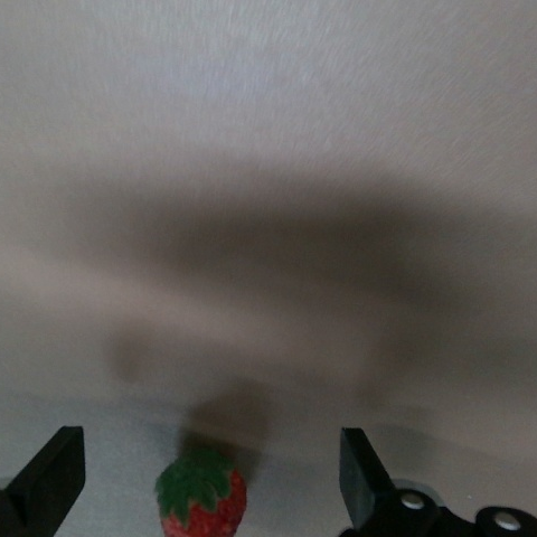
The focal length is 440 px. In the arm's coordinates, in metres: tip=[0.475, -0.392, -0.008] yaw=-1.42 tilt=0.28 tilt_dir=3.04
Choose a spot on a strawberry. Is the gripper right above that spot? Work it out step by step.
Strawberry: pixel (200, 491)
Where the gripper would land: (213, 437)
Gap right in the picture ≈ -0.001 m
Gap up in the picture ≈ 0.000 m
Picture right, in the arm's axes = (cos(yaw), sin(yaw)) = (cos(-1.42), sin(-1.42)) = (0.150, -0.989)
Picture up, in the arm's axes = (-sin(yaw), cos(yaw)) = (0.989, 0.150)
Move = gap right × picture right + gap up × picture up = -0.001 × (0.150, -0.989) + 0.000 × (0.989, 0.150) = (0.000, 0.001) m
Target = tip + move = (0.475, -0.392) + (0.000, 0.001) = (0.475, -0.391) m
Distance to move = √(0.000² + 0.001²) = 0.001 m
Lined up (within 0.02 m)? 0.001 < 0.02, so yes
